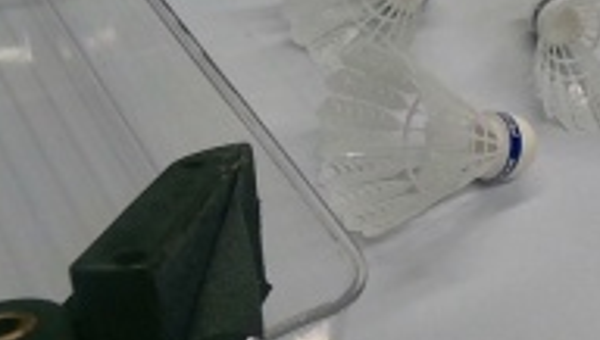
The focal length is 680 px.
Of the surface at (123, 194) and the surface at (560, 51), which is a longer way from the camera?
the surface at (560, 51)

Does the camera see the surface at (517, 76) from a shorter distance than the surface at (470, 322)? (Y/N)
N

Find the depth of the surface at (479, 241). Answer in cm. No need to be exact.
24 centimetres

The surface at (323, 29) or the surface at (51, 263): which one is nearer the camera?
the surface at (51, 263)

